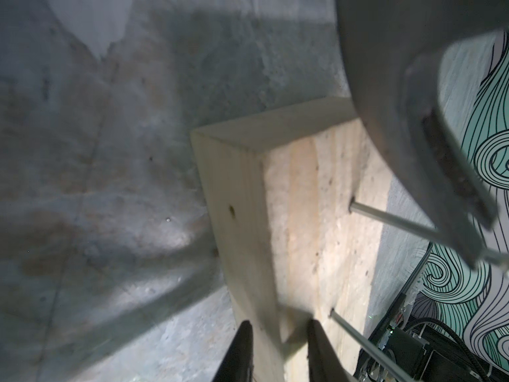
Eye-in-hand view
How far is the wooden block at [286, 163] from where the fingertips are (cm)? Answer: It's 7.2 cm.
